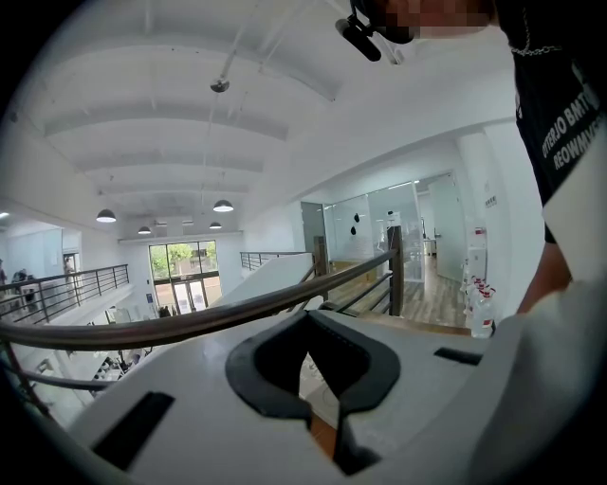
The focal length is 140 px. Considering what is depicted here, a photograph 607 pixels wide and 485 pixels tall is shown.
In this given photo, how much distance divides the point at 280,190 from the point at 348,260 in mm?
2995

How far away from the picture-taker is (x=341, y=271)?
784 millimetres

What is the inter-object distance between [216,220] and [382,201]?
22.237 feet

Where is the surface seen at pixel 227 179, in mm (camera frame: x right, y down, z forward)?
(-2728, -2175, 4459)

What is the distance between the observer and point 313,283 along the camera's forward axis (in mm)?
650

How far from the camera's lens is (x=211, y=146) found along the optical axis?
2832 mm

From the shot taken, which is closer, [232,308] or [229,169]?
[232,308]

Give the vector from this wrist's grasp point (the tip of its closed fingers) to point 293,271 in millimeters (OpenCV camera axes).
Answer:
(-200, 464, 2297)

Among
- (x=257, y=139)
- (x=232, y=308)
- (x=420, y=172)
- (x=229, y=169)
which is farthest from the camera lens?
(x=229, y=169)

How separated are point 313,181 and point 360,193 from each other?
2056 mm

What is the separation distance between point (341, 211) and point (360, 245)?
129.2 cm

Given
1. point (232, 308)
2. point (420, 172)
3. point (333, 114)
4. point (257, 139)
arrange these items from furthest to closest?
point (257, 139)
point (420, 172)
point (333, 114)
point (232, 308)

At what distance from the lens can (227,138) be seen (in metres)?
2.75

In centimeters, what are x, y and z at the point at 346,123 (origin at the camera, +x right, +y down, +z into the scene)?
(65.2, -184.0, 182.0)

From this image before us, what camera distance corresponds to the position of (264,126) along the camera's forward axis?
2.66 metres

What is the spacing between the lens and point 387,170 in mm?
2487

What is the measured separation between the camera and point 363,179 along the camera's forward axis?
9.857 feet

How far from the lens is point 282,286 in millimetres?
2216

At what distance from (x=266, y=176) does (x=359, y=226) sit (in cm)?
316.8

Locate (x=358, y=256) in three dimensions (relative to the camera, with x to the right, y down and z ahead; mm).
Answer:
(1655, 471, 4294)

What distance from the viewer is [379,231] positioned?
3.70 metres

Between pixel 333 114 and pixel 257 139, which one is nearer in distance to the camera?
pixel 333 114

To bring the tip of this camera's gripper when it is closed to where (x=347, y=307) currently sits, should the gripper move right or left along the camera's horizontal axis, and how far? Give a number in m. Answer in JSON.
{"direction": "right", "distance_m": 0.261}

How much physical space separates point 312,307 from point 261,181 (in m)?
3.95

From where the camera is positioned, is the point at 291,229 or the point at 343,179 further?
the point at 291,229

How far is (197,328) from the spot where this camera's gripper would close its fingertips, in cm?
46.2

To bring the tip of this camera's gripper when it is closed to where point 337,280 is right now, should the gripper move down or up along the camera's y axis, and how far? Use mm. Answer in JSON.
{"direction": "down", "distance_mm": 158}
